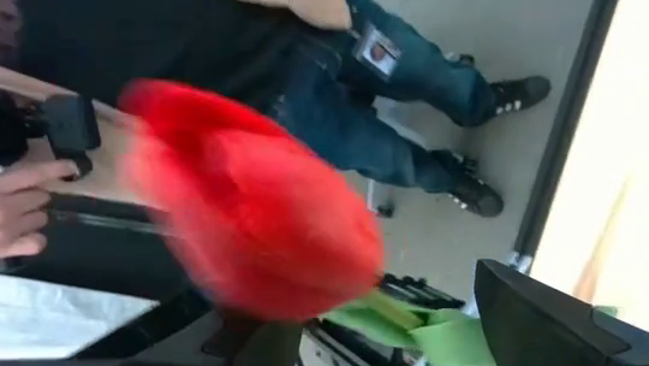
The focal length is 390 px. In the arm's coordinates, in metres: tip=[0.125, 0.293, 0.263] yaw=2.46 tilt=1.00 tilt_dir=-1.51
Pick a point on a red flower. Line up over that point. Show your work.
Red flower: at (250, 217)
Going straight down, the gripper lands at: (400, 282)
Error right in the image ≈ 0.001 m
Error up in the image ≈ 0.008 m
Image right, in the arm's axes = (cos(yaw), sin(yaw)) = (cos(2.46), sin(2.46)) = (-0.777, 0.630)
Image up, in the arm's axes = (-sin(yaw), cos(yaw)) = (-0.630, -0.777)
Move = error right × image right + error up × image up = 0.001 × (-0.777, 0.630) + 0.008 × (-0.630, -0.777) = (-0.006, -0.006) m
New position = tip + move = (0.125, 0.293) + (-0.006, -0.006) = (0.119, 0.287) m
Distance to move = √((-0.006)² + (-0.006)²) = 0.008 m
Lined up to begin with (within 0.02 m)? 0.008 < 0.02, so yes
